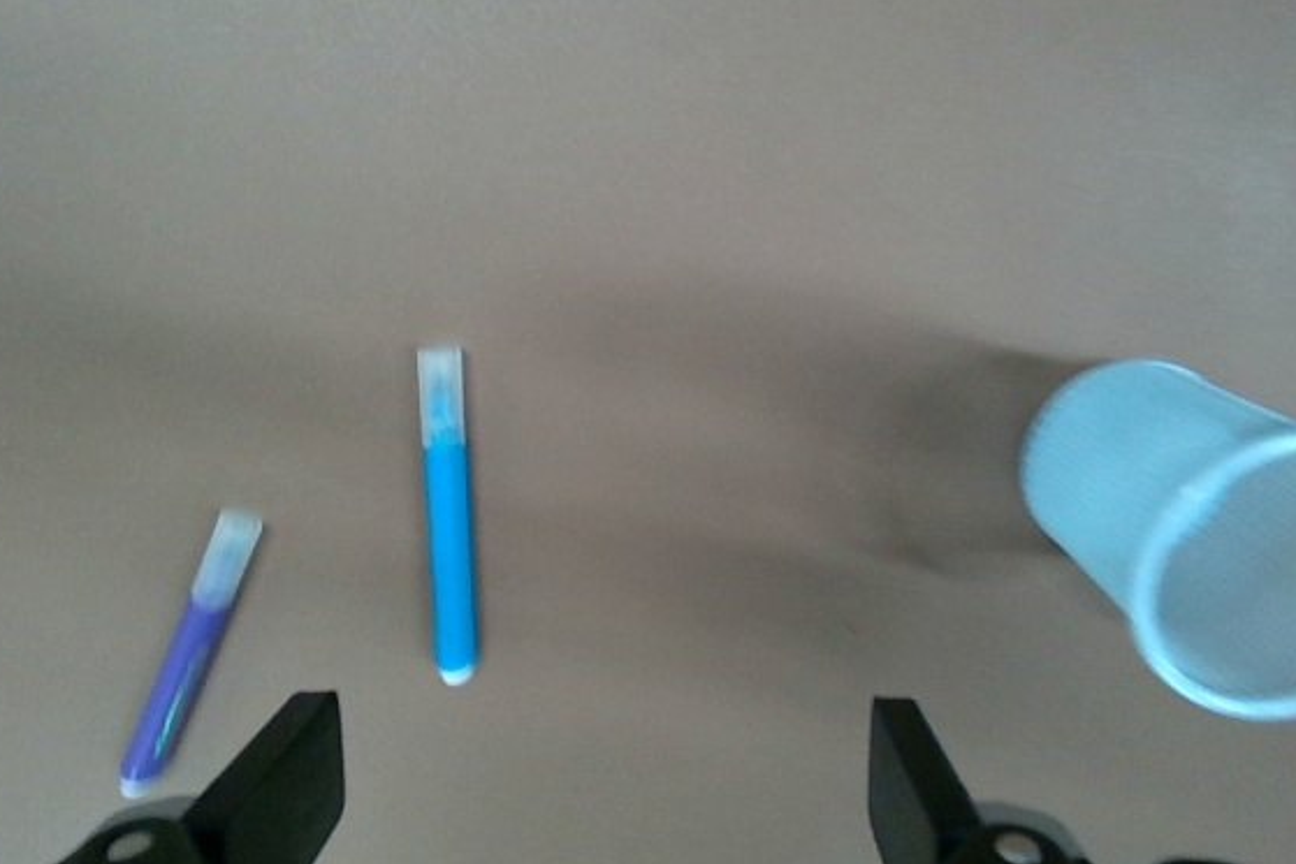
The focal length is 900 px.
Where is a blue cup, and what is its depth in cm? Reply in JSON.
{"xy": [1243, 529], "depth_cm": 32.6}
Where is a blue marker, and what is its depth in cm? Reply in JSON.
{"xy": [235, 538], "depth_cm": 33.5}
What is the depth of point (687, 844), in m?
0.387
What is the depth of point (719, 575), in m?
0.352
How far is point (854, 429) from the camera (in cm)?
33.6
